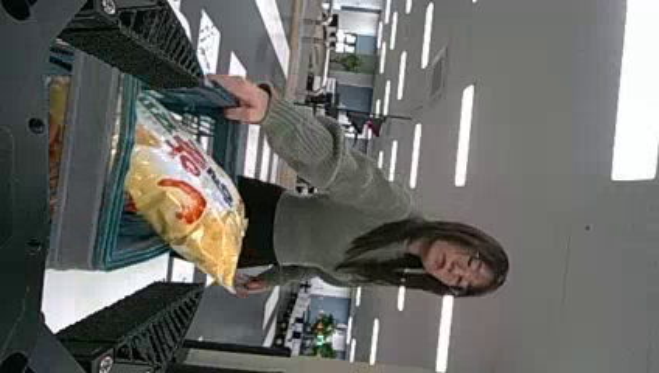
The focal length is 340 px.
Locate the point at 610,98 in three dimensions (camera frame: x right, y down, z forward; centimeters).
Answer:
(171.6, -52.9, 204.4)

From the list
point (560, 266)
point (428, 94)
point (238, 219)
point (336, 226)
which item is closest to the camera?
point (238, 219)

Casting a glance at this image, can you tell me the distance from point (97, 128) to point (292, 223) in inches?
30.80

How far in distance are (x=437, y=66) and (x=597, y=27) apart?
367.2 cm

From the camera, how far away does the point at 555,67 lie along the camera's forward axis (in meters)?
2.615

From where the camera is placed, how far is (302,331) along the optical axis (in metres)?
9.603

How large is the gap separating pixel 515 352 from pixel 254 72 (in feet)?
12.740

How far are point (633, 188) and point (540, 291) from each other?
1.045m

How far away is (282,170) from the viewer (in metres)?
7.017

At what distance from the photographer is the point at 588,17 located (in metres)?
2.315

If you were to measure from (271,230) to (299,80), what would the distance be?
6637 millimetres

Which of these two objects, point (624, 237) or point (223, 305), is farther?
point (223, 305)

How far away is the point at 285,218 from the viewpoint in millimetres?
1025

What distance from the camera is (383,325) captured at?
7792 millimetres

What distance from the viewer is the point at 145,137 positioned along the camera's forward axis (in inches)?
12.19

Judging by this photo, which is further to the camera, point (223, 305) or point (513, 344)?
point (223, 305)

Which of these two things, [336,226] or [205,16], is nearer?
[336,226]

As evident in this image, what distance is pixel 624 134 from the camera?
1.900 meters

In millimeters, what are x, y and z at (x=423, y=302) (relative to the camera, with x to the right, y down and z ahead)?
(1443, 1808, 5170)

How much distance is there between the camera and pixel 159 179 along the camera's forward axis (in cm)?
30.2

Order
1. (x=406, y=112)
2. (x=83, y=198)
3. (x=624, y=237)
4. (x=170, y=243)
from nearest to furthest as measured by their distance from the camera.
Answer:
1. (x=83, y=198)
2. (x=170, y=243)
3. (x=624, y=237)
4. (x=406, y=112)

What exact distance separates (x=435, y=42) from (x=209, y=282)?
17.816 ft

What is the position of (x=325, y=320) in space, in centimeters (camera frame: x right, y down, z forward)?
(-13.1, 435.7, 1075.8)
